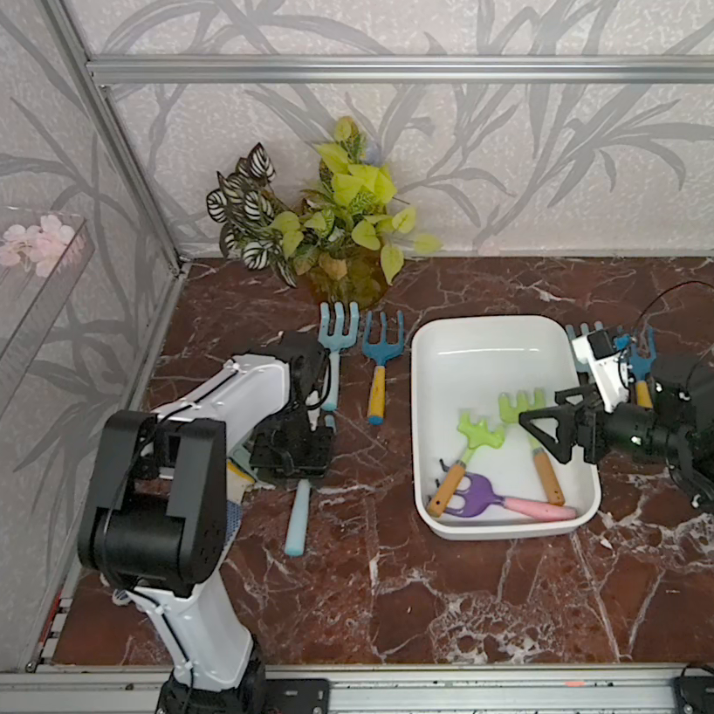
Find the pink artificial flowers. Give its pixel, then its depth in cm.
(48, 244), 77.2 cm
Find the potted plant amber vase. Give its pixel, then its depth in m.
(343, 244), 1.008 m
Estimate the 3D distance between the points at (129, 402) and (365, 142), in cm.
58.8
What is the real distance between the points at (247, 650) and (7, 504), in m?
0.41
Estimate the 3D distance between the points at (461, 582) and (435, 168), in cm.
66.9
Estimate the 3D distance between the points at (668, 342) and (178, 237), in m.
0.92
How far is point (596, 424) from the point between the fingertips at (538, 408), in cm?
11.0
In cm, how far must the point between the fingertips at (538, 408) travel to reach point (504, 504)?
17.8
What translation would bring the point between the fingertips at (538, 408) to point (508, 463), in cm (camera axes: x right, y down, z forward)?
-2.5, 10.5, 15.2
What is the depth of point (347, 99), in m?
1.02
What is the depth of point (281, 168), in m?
1.12
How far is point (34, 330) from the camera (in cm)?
68.1
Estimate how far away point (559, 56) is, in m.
0.97
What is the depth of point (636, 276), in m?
1.21
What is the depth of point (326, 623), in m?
0.82
